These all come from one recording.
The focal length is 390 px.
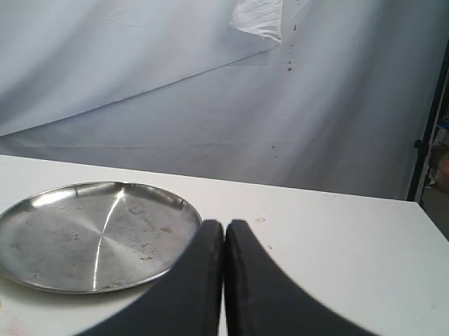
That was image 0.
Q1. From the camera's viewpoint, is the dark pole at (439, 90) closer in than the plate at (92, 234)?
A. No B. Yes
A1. A

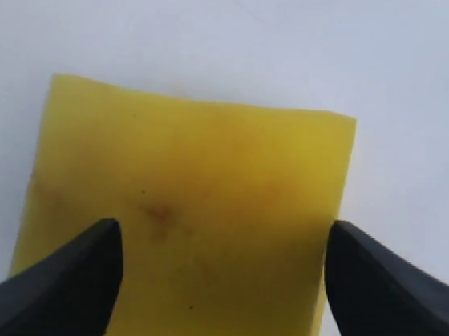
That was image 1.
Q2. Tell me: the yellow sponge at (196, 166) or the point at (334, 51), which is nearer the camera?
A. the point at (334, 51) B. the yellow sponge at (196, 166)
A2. B

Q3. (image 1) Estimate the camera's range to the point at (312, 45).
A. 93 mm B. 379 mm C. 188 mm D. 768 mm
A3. C

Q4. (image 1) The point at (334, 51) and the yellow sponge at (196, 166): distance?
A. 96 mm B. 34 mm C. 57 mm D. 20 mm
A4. A

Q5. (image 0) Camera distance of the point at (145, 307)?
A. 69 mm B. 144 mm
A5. A

